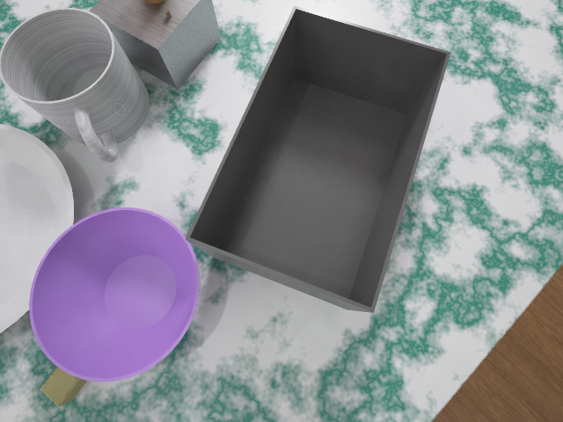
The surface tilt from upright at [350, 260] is 90 deg.
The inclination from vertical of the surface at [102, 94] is 0 deg.
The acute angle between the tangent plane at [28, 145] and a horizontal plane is 42 deg.
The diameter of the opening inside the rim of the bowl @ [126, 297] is 12 centimetres.
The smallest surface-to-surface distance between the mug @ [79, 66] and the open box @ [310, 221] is 10 centimetres.
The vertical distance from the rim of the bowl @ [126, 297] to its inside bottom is 4 centimetres.
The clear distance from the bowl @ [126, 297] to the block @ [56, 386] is 2 centimetres.
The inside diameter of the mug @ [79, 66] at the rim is 9 centimetres.
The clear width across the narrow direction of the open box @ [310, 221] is 12 centimetres.
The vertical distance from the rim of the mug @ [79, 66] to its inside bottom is 7 centimetres.
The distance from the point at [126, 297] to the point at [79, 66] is 23 centimetres.
